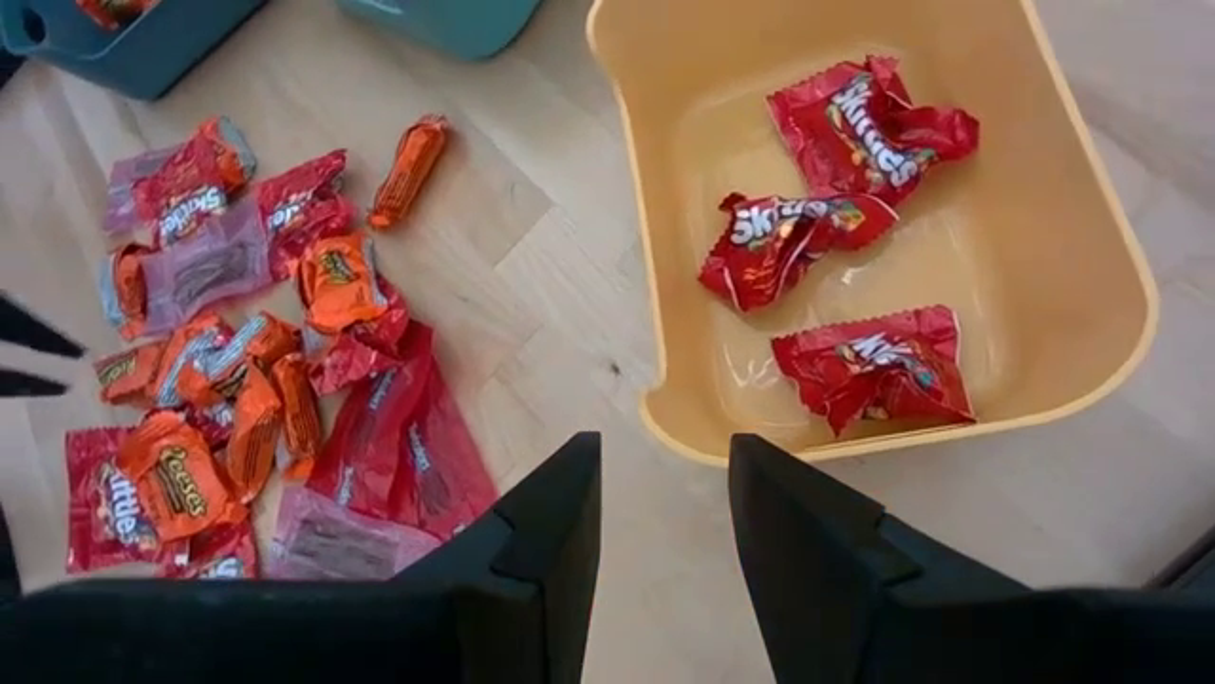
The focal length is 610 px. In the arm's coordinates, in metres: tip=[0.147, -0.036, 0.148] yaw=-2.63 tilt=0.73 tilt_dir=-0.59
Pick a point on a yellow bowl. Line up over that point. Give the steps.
Yellow bowl: at (1064, 361)
Going straight down, the gripper lands at: (780, 489)
Offset right in the picture ≈ 0.096 m
Offset up in the picture ≈ 0.036 m
Picture right, in the arm's axes = (cos(yaw), sin(yaw)) = (cos(-2.63), sin(-2.63)) = (-0.872, -0.490)
Picture up, in the arm's axes = (-sin(yaw), cos(yaw)) = (0.490, -0.872)
Move = offset right * picture right + offset up * picture up = 0.096 * (-0.872, -0.490) + 0.036 * (0.490, -0.872) = (-0.066, -0.078) m
Goal = tip + move = (0.147, -0.036) + (-0.066, -0.078) = (0.081, -0.114) m
Length of the move = sqrt((-0.066)^2 + (-0.078)^2) = 0.102 m
Lined up before moving (within 0.02 m)? 0.102 >= 0.02, so no
